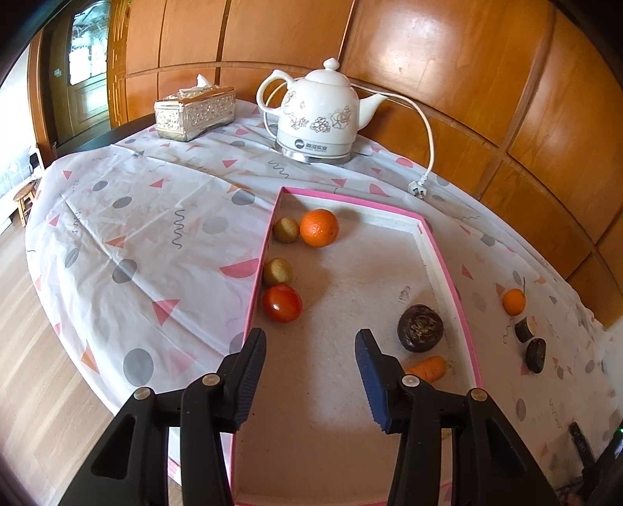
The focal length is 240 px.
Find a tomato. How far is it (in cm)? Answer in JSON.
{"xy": [282, 303], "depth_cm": 17.1}
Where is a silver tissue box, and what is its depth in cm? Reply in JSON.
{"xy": [189, 113], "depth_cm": 35.6}
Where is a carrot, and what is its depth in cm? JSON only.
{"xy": [431, 369], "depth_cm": 15.8}
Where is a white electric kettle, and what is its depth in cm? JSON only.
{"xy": [321, 113], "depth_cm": 32.0}
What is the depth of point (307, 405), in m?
0.147
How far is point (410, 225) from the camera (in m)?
0.290
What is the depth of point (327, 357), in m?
0.173
